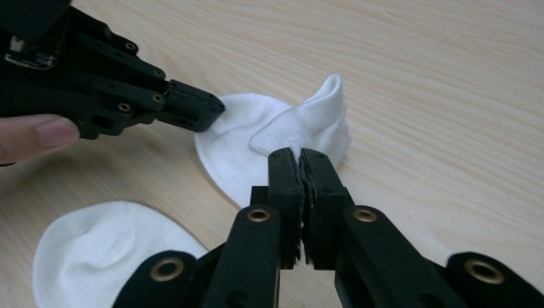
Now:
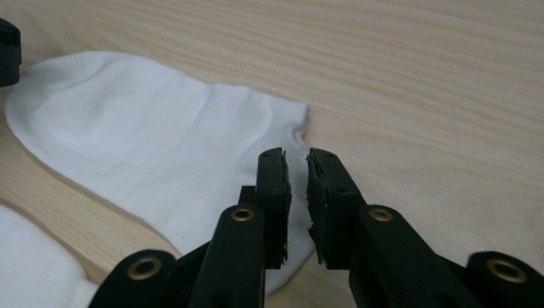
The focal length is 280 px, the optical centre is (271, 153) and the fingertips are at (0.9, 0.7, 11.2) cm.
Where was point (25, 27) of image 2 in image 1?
[166, 68]
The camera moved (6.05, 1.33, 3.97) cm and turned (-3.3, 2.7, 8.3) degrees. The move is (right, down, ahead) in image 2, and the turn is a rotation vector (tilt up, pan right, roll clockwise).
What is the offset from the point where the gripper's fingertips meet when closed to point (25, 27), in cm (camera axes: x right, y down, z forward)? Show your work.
Same point in image 1: (166, 68)
Lens distortion: small
With the camera's turn undone = (166, 68) rotated by (3.3, -2.7, -8.3) degrees = (136, 66)
Shift in x = 136 - 25 = 111 px
Pixels from centre = 136 - 271 = -135 px
Depth = (focal length × move right - pixels from centre × move ahead) / shift = (280 × 6.05 - (-135) × 3.97) / 111 = (1694 - (-535.95)) / 111 = 2229.95 / 111 = 20.1 cm
Right of the camera ≈ -17.8 cm
Down from the camera ≈ -9.1 cm
From the fingertips = (right, down, depth) - fingertips = (-17.8, -9.1, 20.1) - (0.9, 0.7, 11.2) = (-18.7, -9.8, 8.9) cm
Would closing now pinch that exact spot? no
